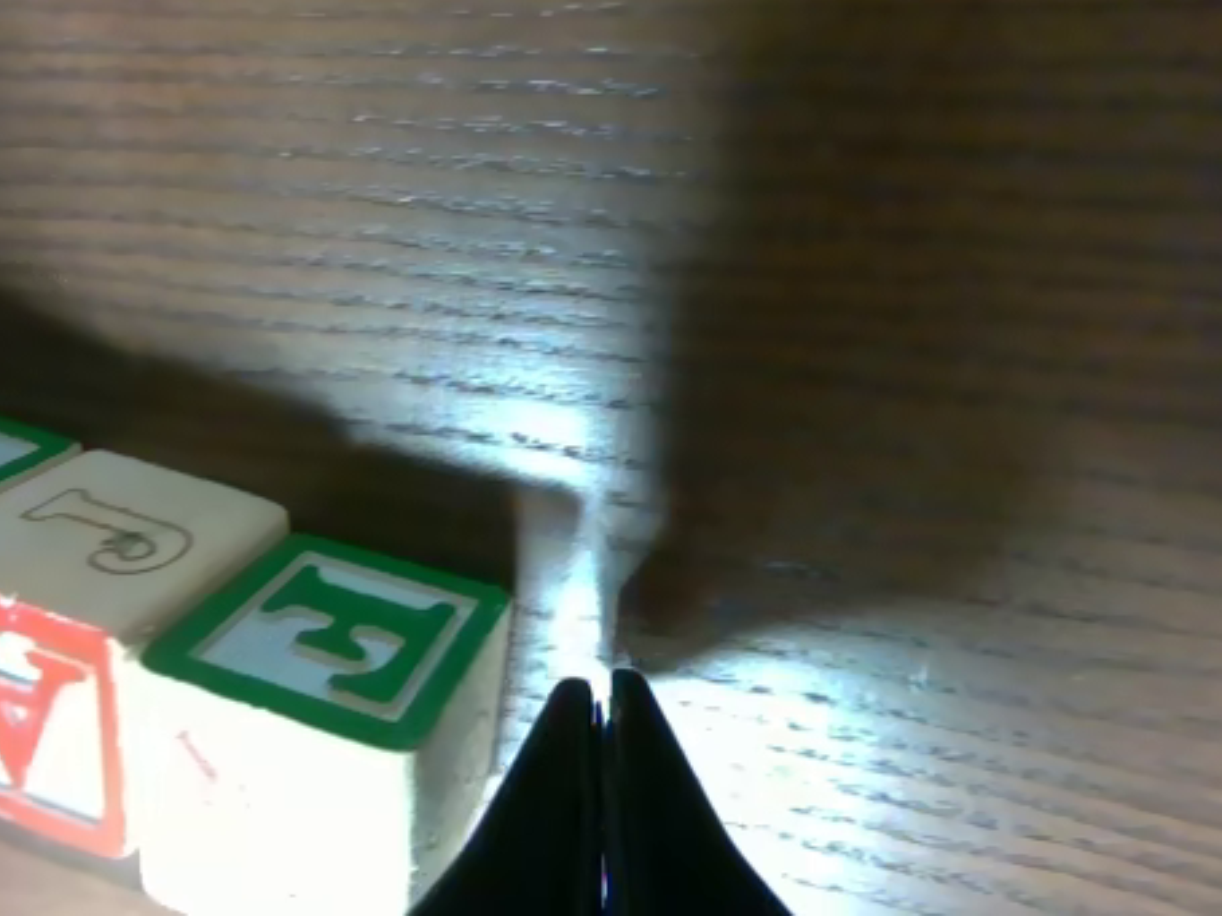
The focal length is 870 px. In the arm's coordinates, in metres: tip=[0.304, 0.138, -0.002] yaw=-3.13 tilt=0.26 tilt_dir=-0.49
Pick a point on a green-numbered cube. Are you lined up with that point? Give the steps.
Green-numbered cube: at (326, 672)
Spot straight below the gripper: (602, 690)
Offset right in the image ≈ -0.024 m
Offset up in the image ≈ 0.012 m
Image right, in the arm's axes = (cos(yaw), sin(yaw)) = (cos(-3.13), sin(-3.13)) = (-1.000, -0.012)
Image up, in the arm's axes = (-sin(yaw), cos(yaw)) = (0.012, -1.000)
Move = offset right × image right + offset up × image up = -0.024 × (-1.000, -0.012) + 0.012 × (0.012, -1.000) = (0.024, -0.012) m
New position = tip + move = (0.304, 0.138) + (0.024, -0.012) = (0.328, 0.126) m
Distance to move = √(0.024² + (-0.012)²) = 0.027 m
Lined up (within 0.02 m)? 0.027 ≥ 0.02, so no
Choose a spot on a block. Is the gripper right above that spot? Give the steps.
Block: at (38, 584)
Spot straight below the gripper: (602, 690)
Offset right in the image ≈ -0.053 m
Offset up in the image ≈ 0.021 m
Image right, in the arm's axes = (cos(yaw), sin(yaw)) = (cos(-3.13), sin(-3.13)) = (-1.000, -0.012)
Image up, in the arm's axes = (-sin(yaw), cos(yaw)) = (0.012, -1.000)
Move = offset right × image right + offset up × image up = -0.053 × (-1.000, -0.012) + 0.021 × (0.012, -1.000) = (0.053, -0.020) m
New position = tip + move = (0.304, 0.138) + (0.053, -0.020) = (0.357, 0.118) m
Distance to move = √(0.053² + (-0.020)²) = 0.057 m
Lined up (within 0.02 m)? 0.057 ≥ 0.02, so no
